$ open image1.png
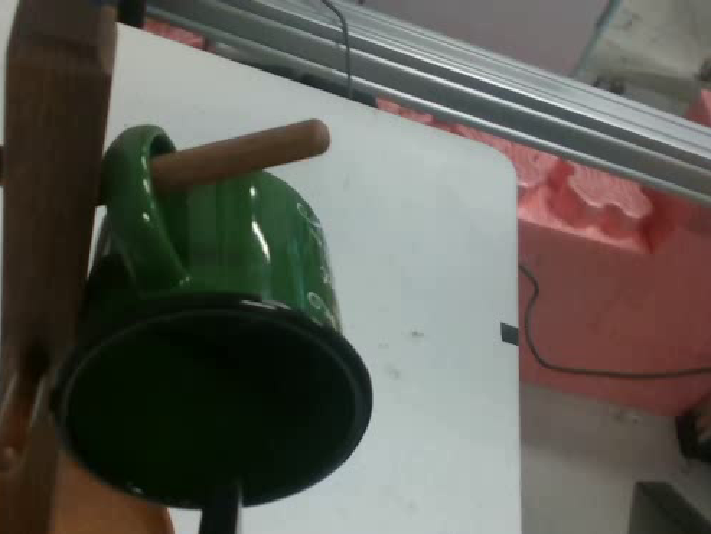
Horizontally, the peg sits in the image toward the left.
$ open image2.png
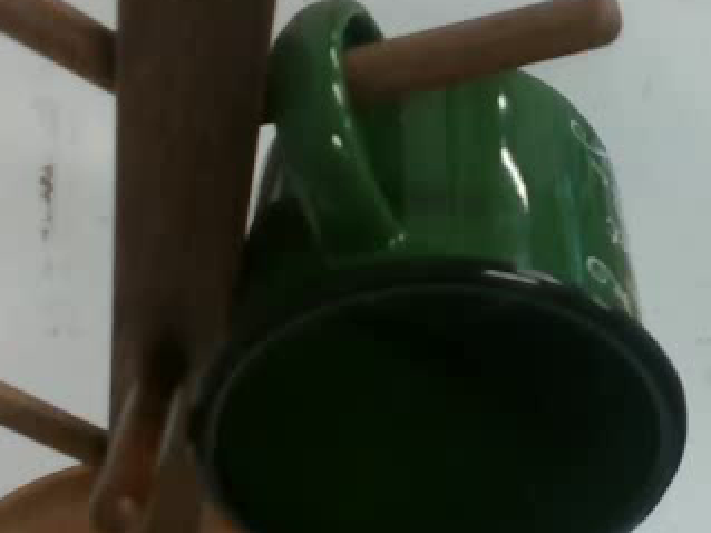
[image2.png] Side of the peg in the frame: right.
